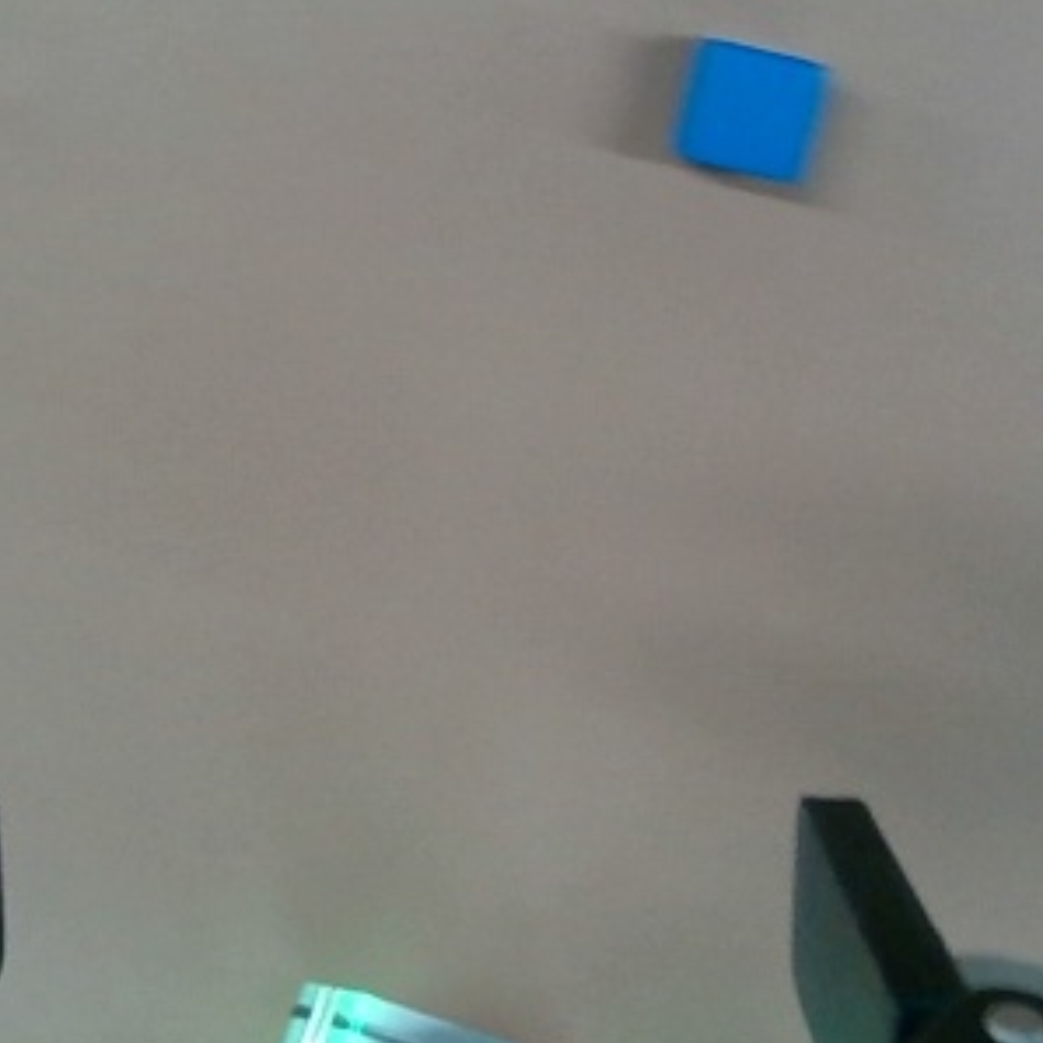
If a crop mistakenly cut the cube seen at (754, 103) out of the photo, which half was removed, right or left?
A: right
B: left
A

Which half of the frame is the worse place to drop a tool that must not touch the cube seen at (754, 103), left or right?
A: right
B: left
A

